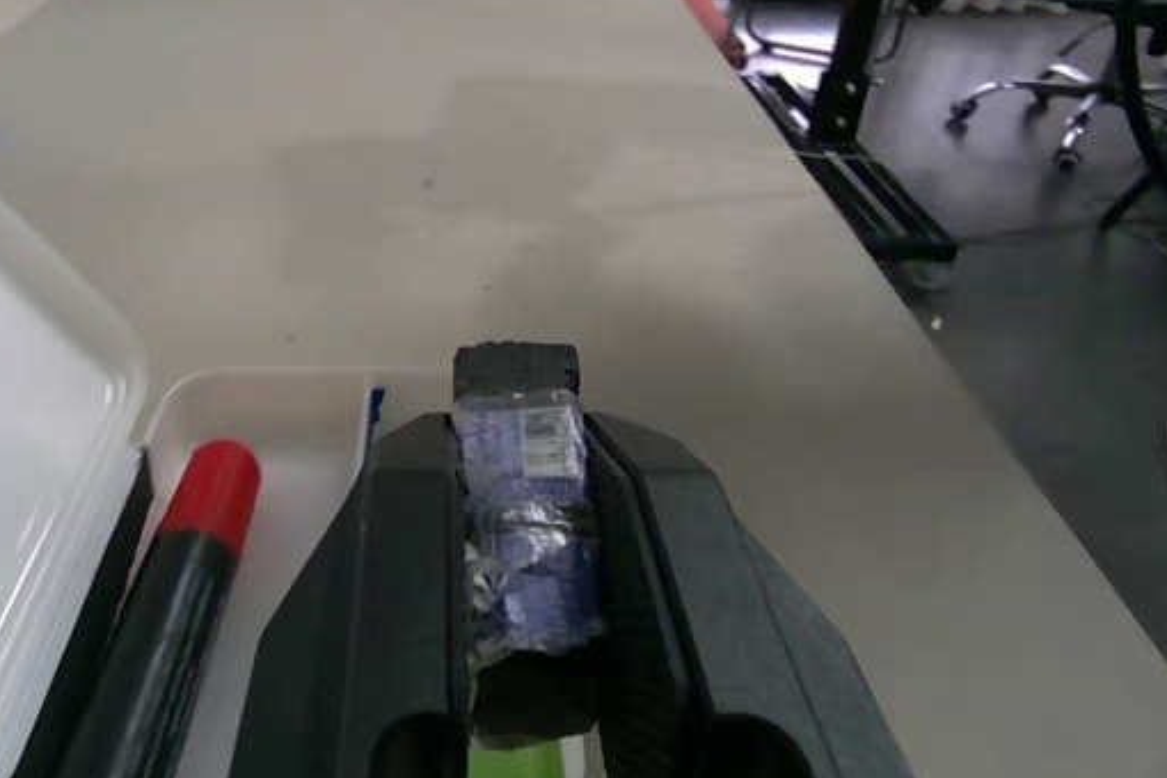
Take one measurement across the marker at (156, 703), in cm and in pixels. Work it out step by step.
Physical span ~ 1.7 cm
Endpoints: (99, 679), (190, 717)
Apparent span = sqrt((190 - 99)**2 + (717 - 679)**2) = 99 px
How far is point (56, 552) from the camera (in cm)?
16.9
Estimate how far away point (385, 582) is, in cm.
6.7
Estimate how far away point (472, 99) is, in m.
0.436
